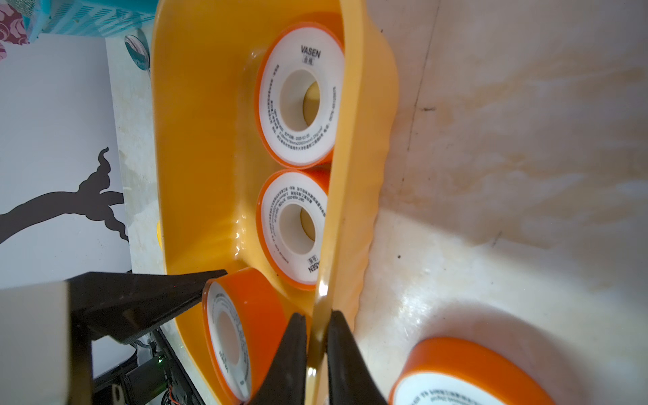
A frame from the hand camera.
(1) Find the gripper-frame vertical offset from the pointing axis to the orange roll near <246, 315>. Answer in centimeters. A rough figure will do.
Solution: down: 2 cm
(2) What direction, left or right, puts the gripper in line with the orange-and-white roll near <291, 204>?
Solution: left
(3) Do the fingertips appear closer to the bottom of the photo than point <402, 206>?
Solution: yes
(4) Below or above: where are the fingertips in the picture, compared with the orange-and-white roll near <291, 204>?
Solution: below
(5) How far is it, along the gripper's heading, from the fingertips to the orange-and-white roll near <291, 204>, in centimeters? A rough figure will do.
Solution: about 7 cm
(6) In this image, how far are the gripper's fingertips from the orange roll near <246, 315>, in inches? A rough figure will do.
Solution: about 2 in
